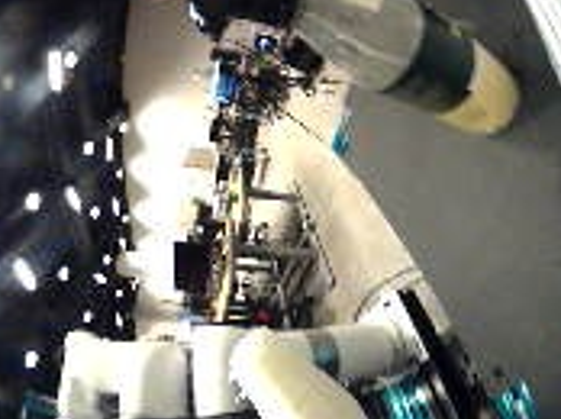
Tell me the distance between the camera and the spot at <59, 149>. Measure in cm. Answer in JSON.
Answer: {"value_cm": 312}
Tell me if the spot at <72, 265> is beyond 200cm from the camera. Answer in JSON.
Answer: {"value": true}
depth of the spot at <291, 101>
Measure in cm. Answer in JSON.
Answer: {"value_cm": 326}
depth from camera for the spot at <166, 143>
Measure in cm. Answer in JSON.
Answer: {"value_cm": 520}
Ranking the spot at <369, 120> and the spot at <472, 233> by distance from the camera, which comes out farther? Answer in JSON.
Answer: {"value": "spot at <369, 120>"}
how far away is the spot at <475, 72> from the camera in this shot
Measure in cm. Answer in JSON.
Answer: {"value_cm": 14}
